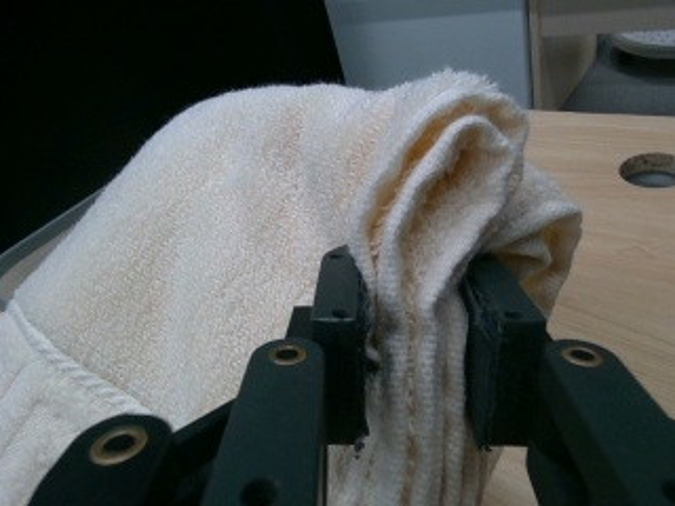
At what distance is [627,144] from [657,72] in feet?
5.014

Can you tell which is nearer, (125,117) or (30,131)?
(30,131)

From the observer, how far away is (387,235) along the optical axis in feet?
0.261

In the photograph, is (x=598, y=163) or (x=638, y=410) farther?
(x=598, y=163)

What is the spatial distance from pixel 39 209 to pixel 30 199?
0.026m

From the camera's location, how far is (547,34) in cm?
127.2

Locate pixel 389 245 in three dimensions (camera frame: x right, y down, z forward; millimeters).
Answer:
(9, -1, 79)

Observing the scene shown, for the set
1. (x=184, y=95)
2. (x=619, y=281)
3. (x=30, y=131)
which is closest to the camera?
(x=619, y=281)

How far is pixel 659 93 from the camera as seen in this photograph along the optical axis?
1.412 meters

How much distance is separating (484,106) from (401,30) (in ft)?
5.197

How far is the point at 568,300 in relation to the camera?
10.90 inches

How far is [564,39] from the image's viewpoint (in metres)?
1.434

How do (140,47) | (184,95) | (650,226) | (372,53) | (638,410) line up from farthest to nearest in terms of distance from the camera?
(372,53) > (184,95) > (140,47) > (650,226) > (638,410)

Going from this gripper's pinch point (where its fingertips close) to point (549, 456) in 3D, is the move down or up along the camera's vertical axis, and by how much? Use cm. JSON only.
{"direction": "down", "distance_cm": 2.4}

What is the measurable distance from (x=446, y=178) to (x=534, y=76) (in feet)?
4.934

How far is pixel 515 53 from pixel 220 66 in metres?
0.860

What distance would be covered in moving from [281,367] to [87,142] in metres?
1.141

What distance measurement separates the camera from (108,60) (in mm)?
1032

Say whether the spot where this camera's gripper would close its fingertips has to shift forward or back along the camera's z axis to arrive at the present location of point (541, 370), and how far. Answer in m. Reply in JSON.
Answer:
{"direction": "back", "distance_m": 0.043}

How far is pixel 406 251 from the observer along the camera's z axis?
8.0cm

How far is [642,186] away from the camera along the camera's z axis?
33.2 centimetres

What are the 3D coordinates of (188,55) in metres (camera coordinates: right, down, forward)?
(-0.366, -0.489, 1.156)

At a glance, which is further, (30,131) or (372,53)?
(372,53)

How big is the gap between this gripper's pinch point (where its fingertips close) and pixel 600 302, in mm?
214

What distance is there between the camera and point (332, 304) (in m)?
0.075

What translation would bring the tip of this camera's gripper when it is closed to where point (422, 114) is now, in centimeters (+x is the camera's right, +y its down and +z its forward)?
(0.0, -3.2, -2.9)

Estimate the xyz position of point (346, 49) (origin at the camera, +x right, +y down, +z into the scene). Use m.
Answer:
(0.036, -0.731, 1.642)
